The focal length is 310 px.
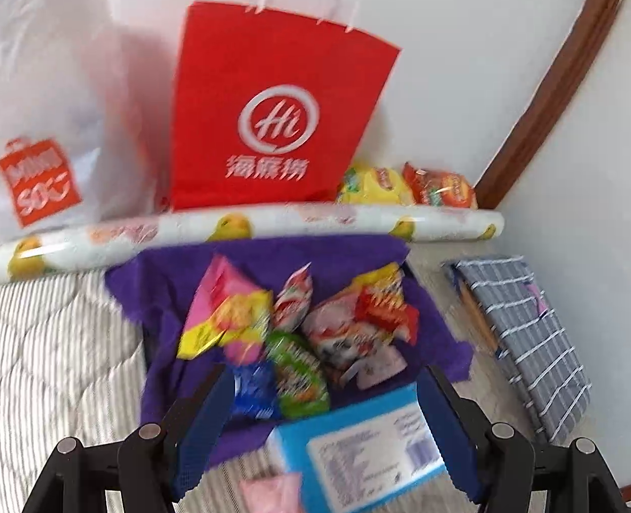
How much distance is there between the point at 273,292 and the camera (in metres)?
0.347

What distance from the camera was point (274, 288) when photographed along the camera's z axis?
351 mm

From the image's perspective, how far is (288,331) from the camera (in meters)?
0.271

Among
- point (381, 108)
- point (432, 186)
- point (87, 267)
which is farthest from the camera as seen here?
point (432, 186)

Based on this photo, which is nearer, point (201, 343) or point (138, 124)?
point (201, 343)

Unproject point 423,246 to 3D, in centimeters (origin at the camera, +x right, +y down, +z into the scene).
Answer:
(18.2, -1.9, 50.8)

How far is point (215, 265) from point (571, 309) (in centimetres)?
71.5

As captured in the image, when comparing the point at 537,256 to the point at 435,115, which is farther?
the point at 537,256

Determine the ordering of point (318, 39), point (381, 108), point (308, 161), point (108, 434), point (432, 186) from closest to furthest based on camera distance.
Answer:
point (108, 434) < point (318, 39) < point (308, 161) < point (381, 108) < point (432, 186)

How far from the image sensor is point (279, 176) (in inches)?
14.81

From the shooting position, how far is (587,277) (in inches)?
18.84

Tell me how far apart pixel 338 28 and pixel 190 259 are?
28.6cm

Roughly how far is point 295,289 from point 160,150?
0.293m

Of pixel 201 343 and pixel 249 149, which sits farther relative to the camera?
pixel 249 149

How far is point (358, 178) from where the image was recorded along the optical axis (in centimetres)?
47.9

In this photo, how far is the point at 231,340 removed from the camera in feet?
0.787

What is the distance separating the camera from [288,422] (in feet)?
0.679

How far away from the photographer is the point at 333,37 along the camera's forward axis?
0.253 metres

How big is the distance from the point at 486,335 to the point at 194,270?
40.5 centimetres

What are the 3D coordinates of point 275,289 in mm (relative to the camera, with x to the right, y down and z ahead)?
(-46, 38, 350)

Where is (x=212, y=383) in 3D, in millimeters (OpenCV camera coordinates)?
(-35, 42, 94)

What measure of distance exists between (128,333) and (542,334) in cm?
60.7

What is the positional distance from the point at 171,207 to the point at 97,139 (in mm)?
173
